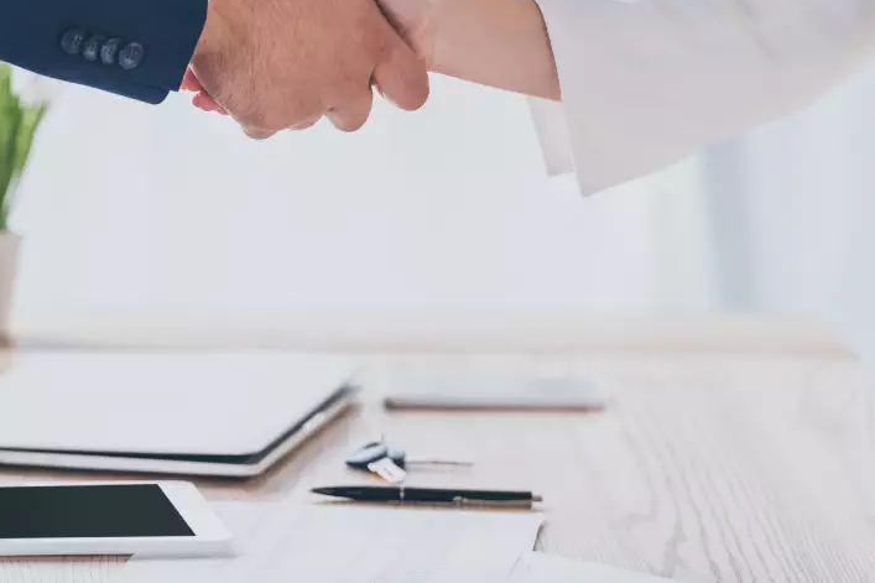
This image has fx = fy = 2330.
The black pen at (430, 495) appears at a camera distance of 1.33 metres.
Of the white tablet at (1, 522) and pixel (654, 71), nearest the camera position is the white tablet at (1, 522).
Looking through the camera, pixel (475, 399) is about 1.57 metres away.
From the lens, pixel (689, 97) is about 1.53 metres away.
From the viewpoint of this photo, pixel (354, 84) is 1.58 metres away.
